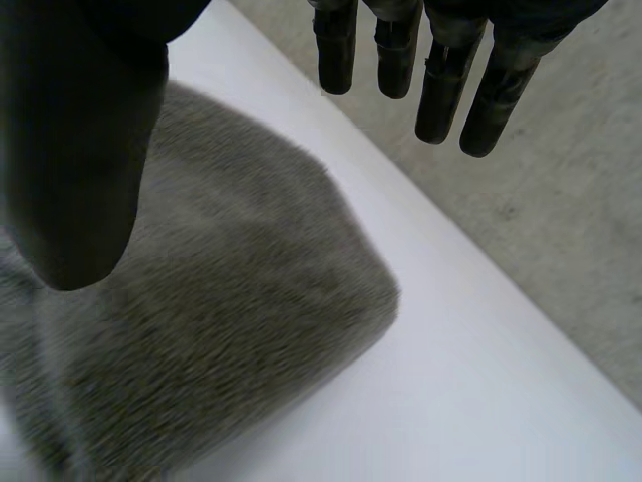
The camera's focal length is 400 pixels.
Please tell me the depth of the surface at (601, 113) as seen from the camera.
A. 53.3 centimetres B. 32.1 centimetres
A
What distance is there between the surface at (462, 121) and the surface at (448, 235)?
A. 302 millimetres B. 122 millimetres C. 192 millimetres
C
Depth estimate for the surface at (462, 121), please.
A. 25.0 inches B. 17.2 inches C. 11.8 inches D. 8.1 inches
A
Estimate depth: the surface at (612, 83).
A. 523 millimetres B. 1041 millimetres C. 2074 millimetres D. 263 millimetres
A
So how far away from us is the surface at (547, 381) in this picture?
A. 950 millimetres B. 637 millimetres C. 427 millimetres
C
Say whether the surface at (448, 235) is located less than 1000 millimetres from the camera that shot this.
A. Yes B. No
A
